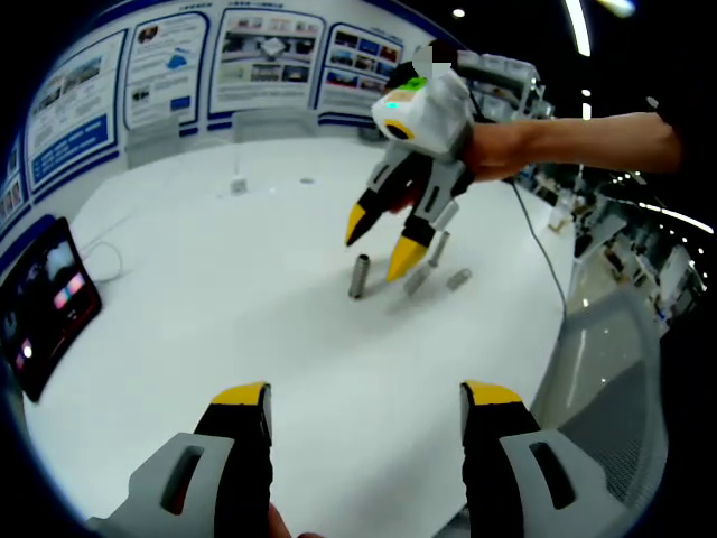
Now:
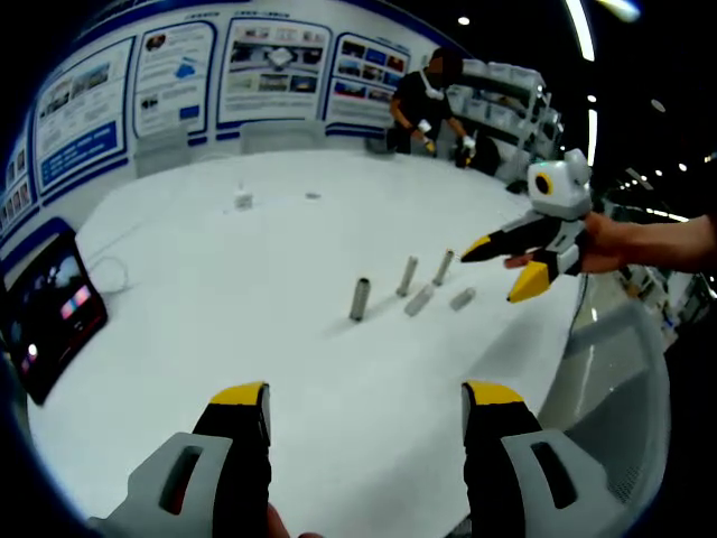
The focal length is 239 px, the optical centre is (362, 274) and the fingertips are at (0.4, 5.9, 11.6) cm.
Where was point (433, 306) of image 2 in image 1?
[430, 286]
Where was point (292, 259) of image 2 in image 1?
[289, 240]
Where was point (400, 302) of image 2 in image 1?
[398, 280]
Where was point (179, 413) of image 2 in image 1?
[177, 404]
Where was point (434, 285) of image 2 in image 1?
[430, 265]
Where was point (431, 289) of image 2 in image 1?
[428, 269]
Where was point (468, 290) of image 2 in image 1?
[464, 271]
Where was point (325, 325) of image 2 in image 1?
[321, 306]
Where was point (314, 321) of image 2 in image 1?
[312, 300]
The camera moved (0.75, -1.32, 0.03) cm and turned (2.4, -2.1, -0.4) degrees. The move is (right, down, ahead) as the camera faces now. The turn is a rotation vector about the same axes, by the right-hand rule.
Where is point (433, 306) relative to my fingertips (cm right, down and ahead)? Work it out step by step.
Same point in image 1: (430, 286)
Lens distortion: small
Without the rotation = (430, 286) rotated by (-2.4, 2.1, 0.4) degrees = (440, 297)
Disparity in y = 297 - 306 = -9 px, too small to triangulate
Depth: about 31.1 cm
Right of the camera: about 9.7 cm
Down from the camera: about 4.3 cm
Offset = (right, down, depth) - fingertips = (9.7, 4.3, 31.1) - (0.4, 5.9, 11.6) = (9.3, -1.6, 19.5) cm
Between the fingers? no
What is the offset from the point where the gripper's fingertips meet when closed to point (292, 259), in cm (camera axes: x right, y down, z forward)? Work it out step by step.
Same point in image 1: (289, 240)
Lens distortion: small
Without the rotation = (289, 240) rotated by (-2.4, 2.1, 0.4) degrees = (299, 250)
Disparity in y = 250 - 259 = -9 px, too small to triangulate
Depth: about 33.8 cm
Right of the camera: about -10.2 cm
Down from the camera: about -2.2 cm
Offset = (right, down, depth) - fingertips = (-10.2, -2.2, 33.8) - (0.4, 5.9, 11.6) = (-10.6, -8.1, 22.2) cm
Between the fingers? no
